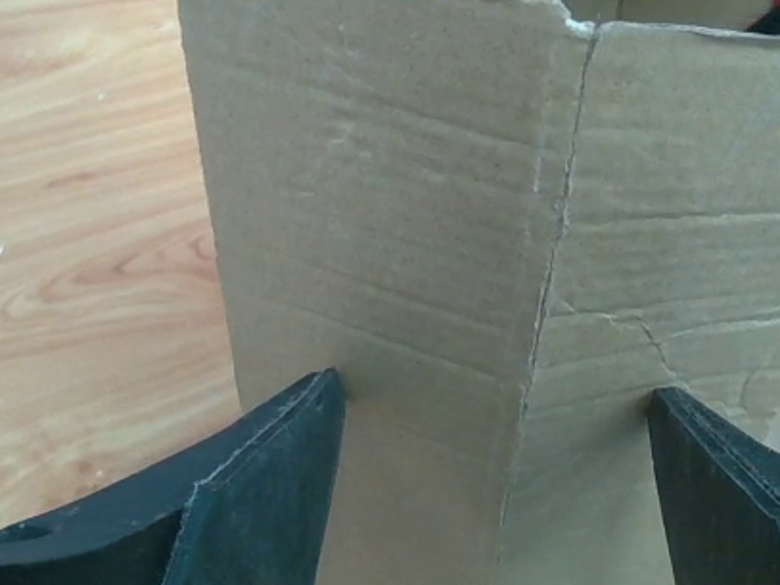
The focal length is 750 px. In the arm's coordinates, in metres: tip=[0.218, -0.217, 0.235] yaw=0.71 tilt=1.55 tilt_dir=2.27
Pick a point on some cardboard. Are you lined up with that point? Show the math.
Cardboard: at (520, 194)
Going straight down, the gripper lands at: (492, 395)
Gap right in the image ~ -0.010 m, after correcting for the viewing angle (in raw pixels, the point is right of the landing spot)
Gap up in the image ~ 0.005 m
Image right, in the arm's axes = (cos(yaw), sin(yaw)) = (cos(0.71), sin(0.71)) = (0.758, 0.652)
Image up, in the arm's axes = (-sin(yaw), cos(yaw)) = (-0.652, 0.758)
Move = gap right * image right + gap up * image up = -0.010 * (0.758, 0.652) + 0.005 * (-0.652, 0.758) = (-0.011, -0.003) m
Target = tip + move = (0.218, -0.217) + (-0.011, -0.003) = (0.207, -0.220) m
Distance to move = sqrt((-0.011)**2 + (-0.003)**2) = 0.011 m
Lined up (within 0.02 m)? 0.011 < 0.02, so yes
